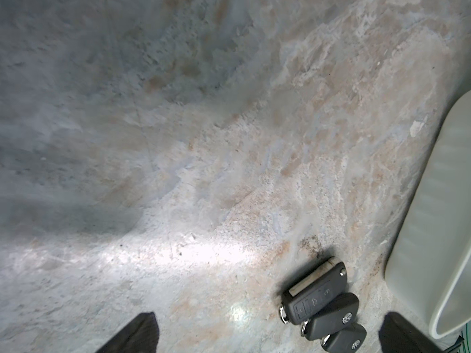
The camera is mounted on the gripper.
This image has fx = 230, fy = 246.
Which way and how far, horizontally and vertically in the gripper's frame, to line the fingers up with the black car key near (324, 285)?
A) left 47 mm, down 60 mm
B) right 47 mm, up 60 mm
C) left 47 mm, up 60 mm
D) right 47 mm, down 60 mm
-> D
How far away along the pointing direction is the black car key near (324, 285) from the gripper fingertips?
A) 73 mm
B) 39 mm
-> A
